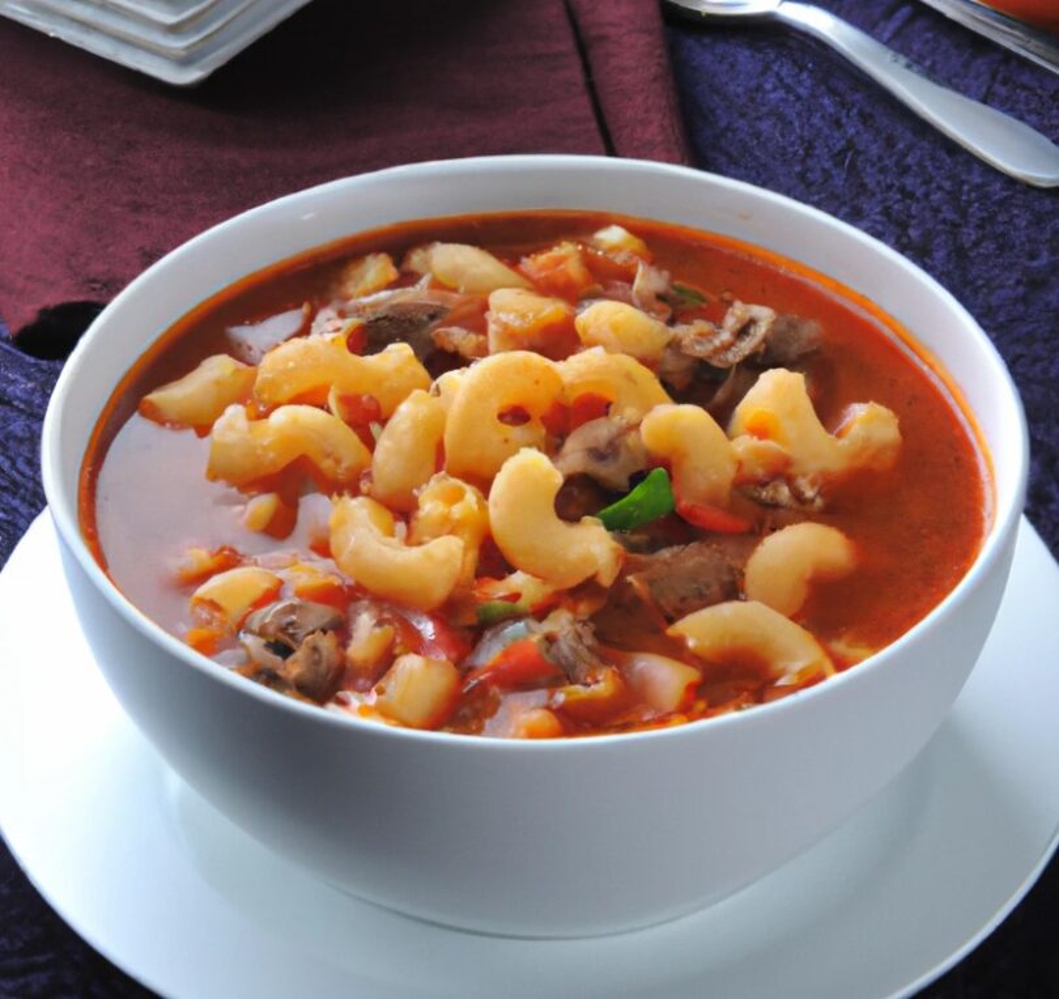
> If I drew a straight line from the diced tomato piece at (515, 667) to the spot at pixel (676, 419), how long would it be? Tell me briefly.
It comes to 2.2 inches.
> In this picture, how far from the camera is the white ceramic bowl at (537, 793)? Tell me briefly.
Approximately 14.0 inches.
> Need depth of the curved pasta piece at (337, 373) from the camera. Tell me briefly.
Somewhere near 17.5 inches.
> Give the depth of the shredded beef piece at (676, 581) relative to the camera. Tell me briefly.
Roughly 16.1 inches from the viewpoint.
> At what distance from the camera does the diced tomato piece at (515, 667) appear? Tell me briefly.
It's about 15.5 inches away.
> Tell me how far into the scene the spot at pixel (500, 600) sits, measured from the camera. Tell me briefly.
About 16.1 inches from the camera.
